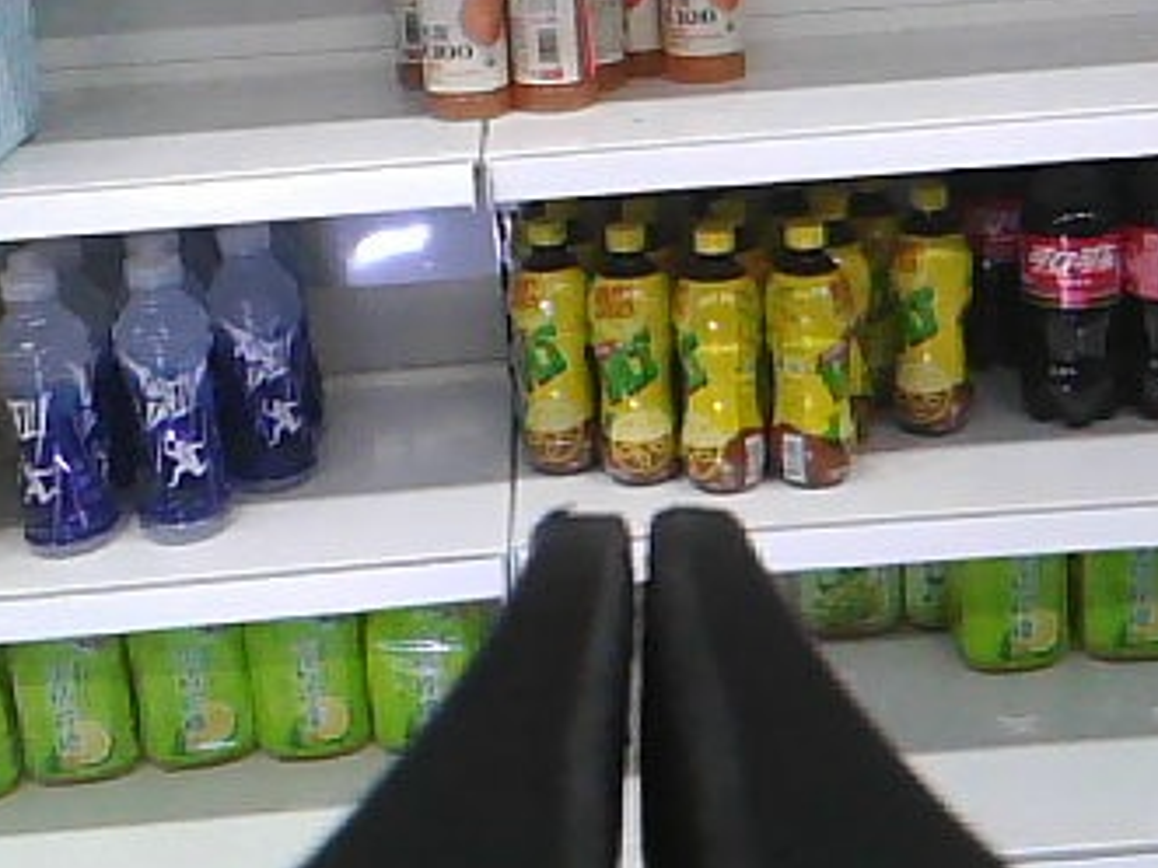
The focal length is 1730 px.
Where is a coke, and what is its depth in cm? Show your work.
Location: (1072, 215)
Opposite edges: (1023, 294), (1117, 294)
Span in pixels = 1117 - 1023 = 94 px
Actual span ≈ 6.3 cm
Distance from the camera = focal length · actual span / span in pixels = 1730 · 6.3 / 94 = 115.9 cm
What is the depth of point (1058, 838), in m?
1.167
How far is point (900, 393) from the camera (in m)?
1.203
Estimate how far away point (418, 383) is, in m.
1.374
